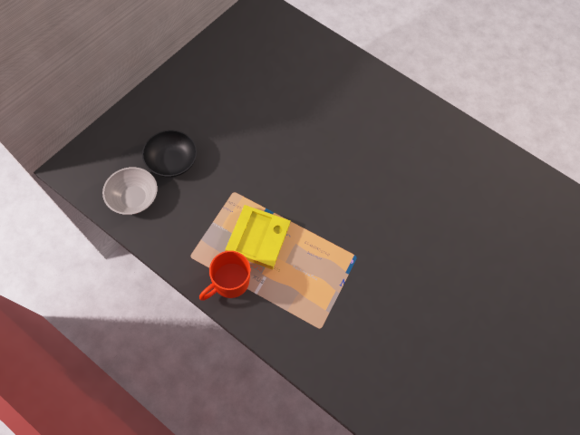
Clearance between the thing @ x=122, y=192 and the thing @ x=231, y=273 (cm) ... 21.7
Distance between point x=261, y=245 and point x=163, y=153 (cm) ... 36.1
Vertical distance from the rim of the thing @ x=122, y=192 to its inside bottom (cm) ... 3.5
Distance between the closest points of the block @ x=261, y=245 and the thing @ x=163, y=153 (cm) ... 16.5
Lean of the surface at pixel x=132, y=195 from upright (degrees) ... 90
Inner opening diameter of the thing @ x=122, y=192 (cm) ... 11.9
